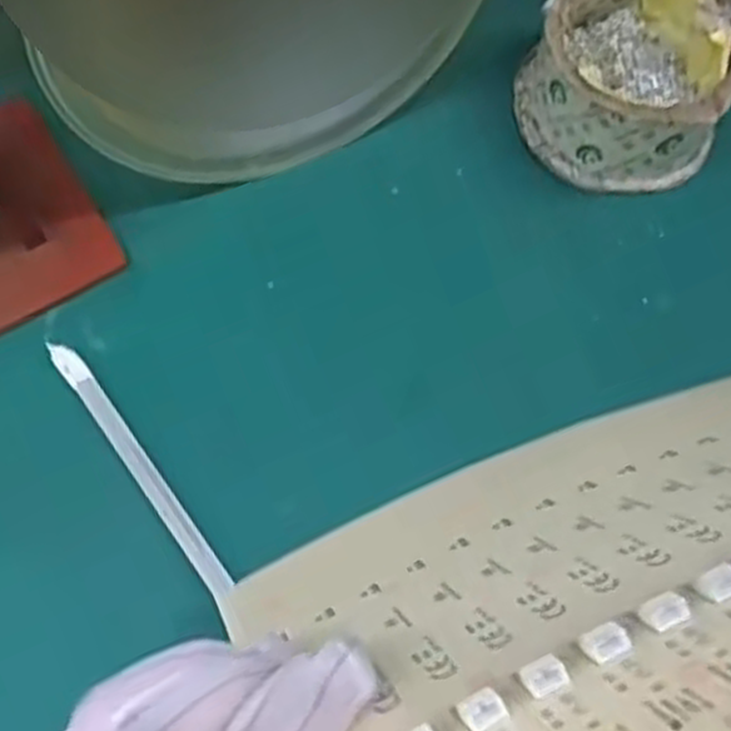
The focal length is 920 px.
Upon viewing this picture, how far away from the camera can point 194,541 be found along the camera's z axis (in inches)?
13.21

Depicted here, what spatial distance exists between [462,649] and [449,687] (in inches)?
0.61

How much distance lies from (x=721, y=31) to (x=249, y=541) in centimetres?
28.1

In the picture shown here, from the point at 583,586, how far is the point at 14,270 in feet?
0.883

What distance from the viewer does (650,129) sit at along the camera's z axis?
37.1cm

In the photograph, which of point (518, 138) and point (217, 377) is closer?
point (217, 377)

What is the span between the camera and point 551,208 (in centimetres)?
40.1

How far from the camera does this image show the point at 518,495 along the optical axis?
11.70 inches

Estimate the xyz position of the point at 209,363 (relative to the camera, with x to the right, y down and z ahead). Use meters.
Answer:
(-0.063, 0.000, 0.377)

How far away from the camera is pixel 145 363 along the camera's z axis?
37.4 cm

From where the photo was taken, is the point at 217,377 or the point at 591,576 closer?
the point at 591,576

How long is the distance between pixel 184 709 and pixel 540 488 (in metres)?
0.143

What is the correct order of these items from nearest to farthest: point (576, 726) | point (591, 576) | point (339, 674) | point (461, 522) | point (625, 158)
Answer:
point (576, 726), point (339, 674), point (591, 576), point (461, 522), point (625, 158)

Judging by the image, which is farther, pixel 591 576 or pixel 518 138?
pixel 518 138

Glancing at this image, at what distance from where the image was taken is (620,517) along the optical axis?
256mm

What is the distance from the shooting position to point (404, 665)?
221 mm

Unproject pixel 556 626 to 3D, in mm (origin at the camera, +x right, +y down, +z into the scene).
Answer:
(45, 62, 212)

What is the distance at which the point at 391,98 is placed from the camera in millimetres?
397

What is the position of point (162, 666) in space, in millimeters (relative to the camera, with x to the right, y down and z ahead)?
(-50, 75, 223)

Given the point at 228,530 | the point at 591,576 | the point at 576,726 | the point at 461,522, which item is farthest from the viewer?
the point at 228,530

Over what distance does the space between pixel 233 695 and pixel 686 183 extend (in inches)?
12.32

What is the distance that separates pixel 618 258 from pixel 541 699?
0.816 ft

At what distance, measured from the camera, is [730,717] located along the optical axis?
0.524ft
